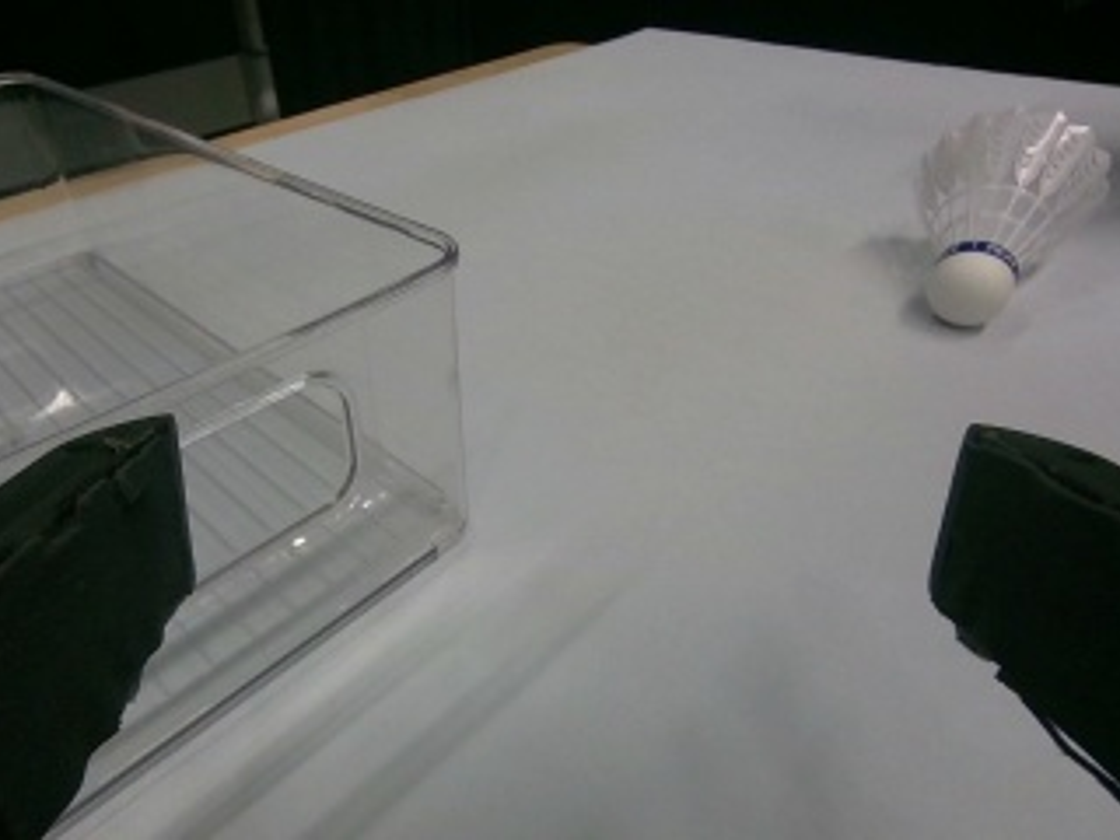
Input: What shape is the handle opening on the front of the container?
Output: A rounded rectangle
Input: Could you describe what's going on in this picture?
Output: A shuttlecock lies on a pale tabletop, with an empty clear plastic bin to the left. Two dark gripper fingers reach in from the left and right edges. The background beyond the table is mostly dark.
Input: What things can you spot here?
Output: Shuttlecock, clear plastic bin, gripper fingers, table
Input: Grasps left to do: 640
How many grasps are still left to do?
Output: 640 grasps
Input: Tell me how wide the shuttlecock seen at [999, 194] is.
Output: Around 3.1 inches across.
